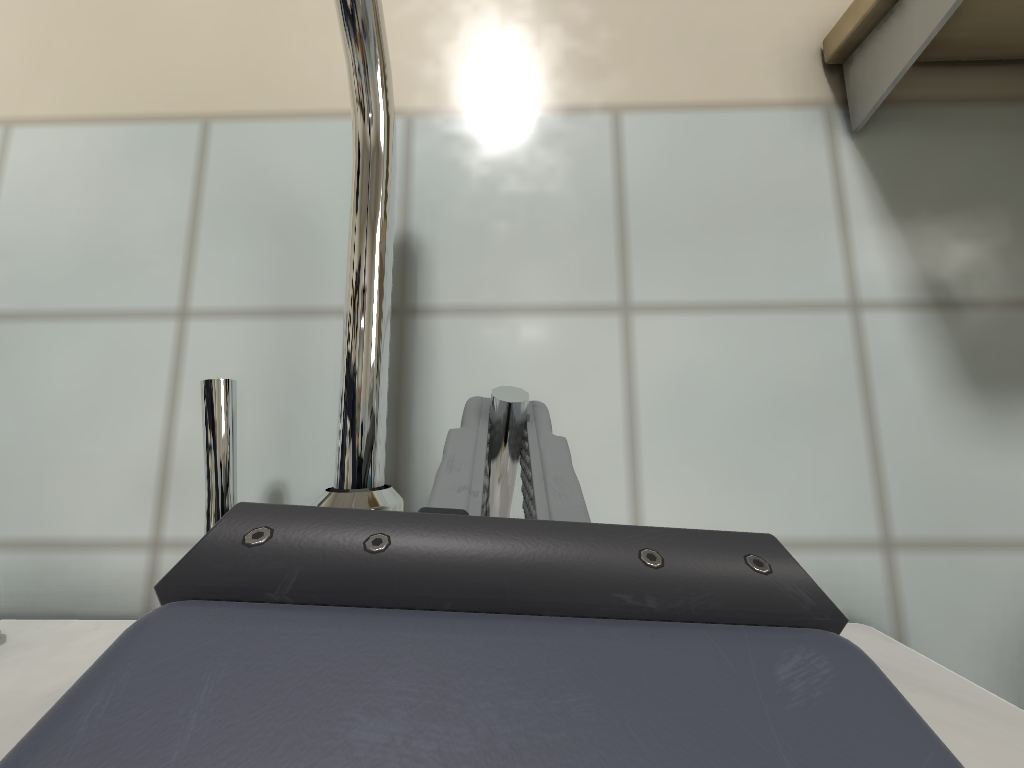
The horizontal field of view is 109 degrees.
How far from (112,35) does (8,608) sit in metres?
0.411

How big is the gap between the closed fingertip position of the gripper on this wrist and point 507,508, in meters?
0.038

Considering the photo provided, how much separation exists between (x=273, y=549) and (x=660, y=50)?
376 mm

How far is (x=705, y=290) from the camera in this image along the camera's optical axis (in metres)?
0.246

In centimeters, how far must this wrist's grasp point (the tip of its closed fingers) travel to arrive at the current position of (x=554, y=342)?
9.6

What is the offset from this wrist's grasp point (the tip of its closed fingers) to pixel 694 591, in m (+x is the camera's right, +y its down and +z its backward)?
(0.034, 0.020, 0.100)

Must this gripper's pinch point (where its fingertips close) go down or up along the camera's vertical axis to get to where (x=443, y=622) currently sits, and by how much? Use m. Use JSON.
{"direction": "down", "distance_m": 0.019}

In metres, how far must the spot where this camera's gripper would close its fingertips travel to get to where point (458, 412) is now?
0.081

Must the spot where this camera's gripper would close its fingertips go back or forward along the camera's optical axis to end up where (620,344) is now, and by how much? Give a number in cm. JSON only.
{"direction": "forward", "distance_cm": 7.9}

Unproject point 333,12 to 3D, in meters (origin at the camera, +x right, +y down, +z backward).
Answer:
(-0.137, -0.285, -0.281)

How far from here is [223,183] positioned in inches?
10.37

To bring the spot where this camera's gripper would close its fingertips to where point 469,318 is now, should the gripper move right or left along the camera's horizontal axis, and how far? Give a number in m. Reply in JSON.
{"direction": "left", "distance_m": 0.026}

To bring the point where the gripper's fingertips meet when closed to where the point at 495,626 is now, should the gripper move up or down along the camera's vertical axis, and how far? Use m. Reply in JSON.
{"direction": "down", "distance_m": 0.020}

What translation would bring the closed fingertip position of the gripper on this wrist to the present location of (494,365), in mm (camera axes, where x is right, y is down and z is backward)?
(-9, -28, -78)

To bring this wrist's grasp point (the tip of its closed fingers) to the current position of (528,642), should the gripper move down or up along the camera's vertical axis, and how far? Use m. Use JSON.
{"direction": "down", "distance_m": 0.021}

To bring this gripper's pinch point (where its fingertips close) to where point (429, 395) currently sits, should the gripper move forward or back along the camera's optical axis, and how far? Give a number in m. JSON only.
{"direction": "forward", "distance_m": 0.077}

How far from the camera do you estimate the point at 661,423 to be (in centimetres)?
23.4

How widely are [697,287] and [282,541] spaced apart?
262mm

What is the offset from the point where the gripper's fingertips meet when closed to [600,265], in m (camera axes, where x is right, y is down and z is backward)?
(0.063, -0.096, -0.086)

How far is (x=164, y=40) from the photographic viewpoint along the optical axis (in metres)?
0.281
